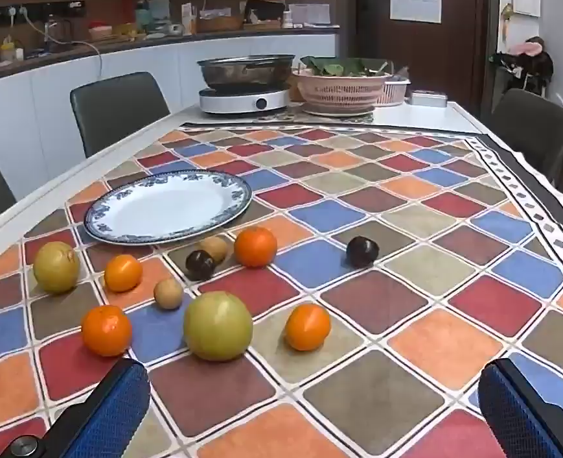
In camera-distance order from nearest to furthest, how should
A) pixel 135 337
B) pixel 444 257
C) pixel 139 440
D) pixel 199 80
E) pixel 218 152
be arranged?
pixel 139 440
pixel 135 337
pixel 444 257
pixel 218 152
pixel 199 80

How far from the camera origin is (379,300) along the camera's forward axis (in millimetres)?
318

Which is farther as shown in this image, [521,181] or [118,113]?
[118,113]

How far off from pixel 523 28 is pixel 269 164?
2212 millimetres

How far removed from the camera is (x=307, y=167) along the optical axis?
617 mm

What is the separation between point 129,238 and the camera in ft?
1.347

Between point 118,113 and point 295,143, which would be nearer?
point 295,143

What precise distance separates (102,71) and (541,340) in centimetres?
166.8

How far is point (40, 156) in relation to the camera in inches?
45.67

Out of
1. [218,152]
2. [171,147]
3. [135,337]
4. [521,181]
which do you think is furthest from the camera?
[171,147]

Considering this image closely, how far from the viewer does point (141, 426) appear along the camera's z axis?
0.215 m

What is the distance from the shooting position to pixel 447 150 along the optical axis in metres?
0.702

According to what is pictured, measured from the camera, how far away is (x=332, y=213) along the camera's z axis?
465 mm

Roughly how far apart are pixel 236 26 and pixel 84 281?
6.929 ft

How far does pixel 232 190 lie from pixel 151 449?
0.366m

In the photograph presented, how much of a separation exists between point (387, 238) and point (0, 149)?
45.43 inches

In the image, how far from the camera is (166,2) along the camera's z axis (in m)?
2.192

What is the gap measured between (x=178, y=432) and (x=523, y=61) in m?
2.327

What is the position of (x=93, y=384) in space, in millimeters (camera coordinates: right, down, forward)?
(-135, 107, 245)

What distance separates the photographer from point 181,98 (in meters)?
2.091

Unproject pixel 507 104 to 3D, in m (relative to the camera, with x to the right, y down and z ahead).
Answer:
(0.576, -0.328, 0.877)

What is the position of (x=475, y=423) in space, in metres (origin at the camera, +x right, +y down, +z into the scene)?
(0.116, 0.118, 0.200)
